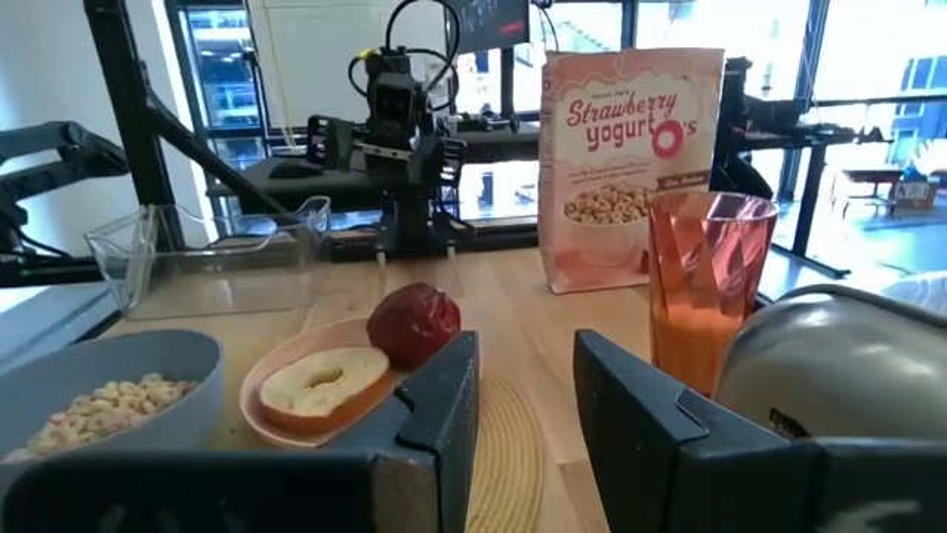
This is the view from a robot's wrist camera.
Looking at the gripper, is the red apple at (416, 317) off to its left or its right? Left
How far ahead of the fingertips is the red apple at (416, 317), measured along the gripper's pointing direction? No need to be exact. 0.28 meters
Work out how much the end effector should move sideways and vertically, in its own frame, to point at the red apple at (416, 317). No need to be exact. Left: 0.07 meters and down: 0.13 meters
